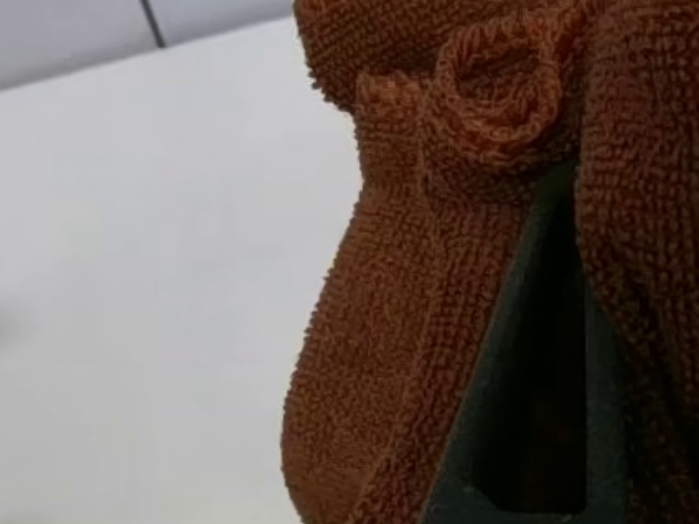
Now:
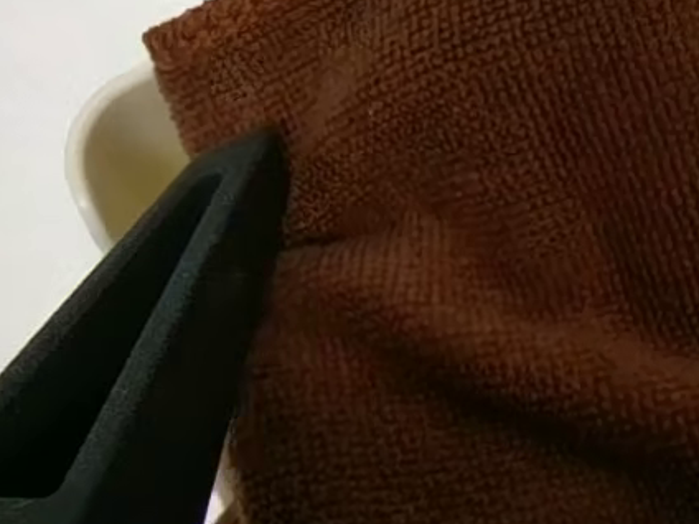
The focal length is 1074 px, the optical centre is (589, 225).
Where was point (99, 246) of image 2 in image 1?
out of view
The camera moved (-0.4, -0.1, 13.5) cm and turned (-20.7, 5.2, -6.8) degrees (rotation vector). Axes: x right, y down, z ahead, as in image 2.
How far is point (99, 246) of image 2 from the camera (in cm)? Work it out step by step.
In image 1: out of view, so can't triangulate
Depth ≈ 25.8 cm
